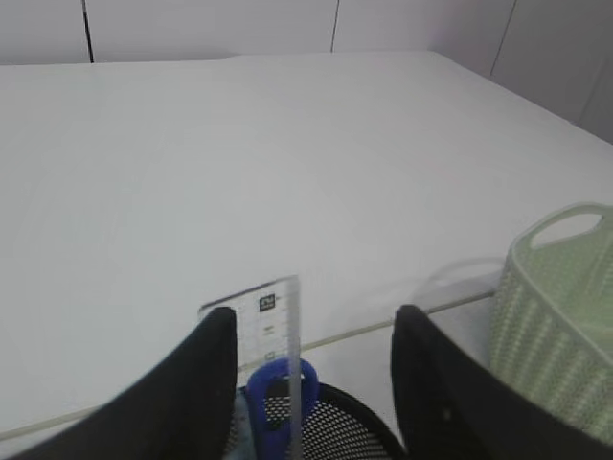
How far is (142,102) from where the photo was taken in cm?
60.1

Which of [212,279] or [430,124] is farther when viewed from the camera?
[430,124]

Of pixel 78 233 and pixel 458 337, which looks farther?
pixel 78 233

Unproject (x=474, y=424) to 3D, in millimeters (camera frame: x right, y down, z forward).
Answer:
(25, 31, 70)

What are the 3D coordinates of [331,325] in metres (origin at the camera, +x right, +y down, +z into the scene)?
(0.018, 0.077, 0.327)

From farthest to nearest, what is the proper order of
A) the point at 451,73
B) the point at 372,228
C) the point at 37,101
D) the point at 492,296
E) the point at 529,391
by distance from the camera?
1. the point at 451,73
2. the point at 37,101
3. the point at 372,228
4. the point at 492,296
5. the point at 529,391

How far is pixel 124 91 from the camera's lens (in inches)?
24.45

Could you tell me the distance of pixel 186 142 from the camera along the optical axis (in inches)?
20.60

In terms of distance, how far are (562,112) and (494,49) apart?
0.332 metres

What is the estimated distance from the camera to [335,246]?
0.398 metres

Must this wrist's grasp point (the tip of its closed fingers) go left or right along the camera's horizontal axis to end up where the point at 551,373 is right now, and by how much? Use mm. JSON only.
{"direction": "right", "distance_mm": 123}

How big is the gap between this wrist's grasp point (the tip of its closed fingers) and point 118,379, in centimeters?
20.1

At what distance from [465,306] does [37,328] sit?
295 millimetres

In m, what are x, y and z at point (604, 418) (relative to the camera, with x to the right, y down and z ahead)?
(0.137, 0.093, 0.217)

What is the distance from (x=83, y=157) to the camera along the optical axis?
0.475 meters

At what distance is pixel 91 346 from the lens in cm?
29.2

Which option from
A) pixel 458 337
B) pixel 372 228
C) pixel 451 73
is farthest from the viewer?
pixel 451 73

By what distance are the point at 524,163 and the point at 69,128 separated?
1.717 ft

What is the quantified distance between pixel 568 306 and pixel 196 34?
656 mm

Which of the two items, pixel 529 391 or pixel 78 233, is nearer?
pixel 529 391

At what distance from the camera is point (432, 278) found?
0.379 m

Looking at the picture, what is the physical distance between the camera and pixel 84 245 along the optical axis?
36.7 cm

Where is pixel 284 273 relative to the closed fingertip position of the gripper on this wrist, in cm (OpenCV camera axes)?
(-1.9, 1.4, 24.1)

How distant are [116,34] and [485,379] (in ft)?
2.520

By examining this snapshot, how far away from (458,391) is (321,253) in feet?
1.009

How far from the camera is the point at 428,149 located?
0.572 m

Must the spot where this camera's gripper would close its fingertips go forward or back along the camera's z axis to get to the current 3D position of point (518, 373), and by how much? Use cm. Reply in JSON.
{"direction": "forward", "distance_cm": 14.9}
